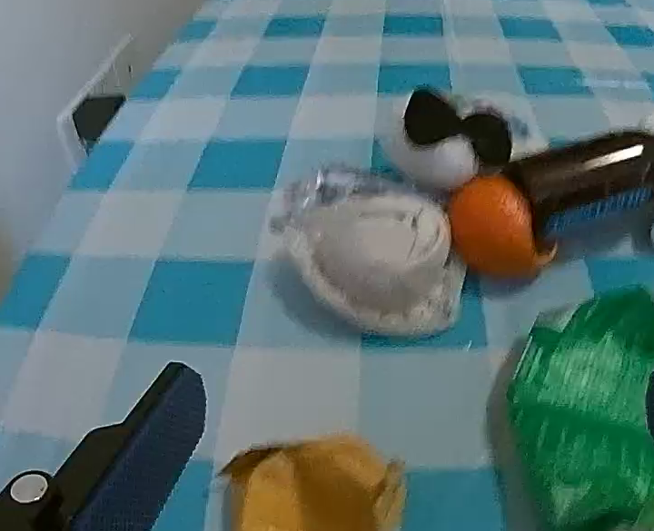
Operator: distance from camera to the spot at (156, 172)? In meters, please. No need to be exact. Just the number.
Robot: 0.36
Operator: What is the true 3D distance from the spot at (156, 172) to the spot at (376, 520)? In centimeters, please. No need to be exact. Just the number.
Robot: 27
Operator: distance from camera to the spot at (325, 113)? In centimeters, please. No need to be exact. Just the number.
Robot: 39
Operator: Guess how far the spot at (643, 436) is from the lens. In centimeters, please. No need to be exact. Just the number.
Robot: 18
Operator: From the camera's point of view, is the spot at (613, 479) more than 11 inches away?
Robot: Nope.
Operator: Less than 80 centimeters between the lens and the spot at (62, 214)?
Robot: Yep.
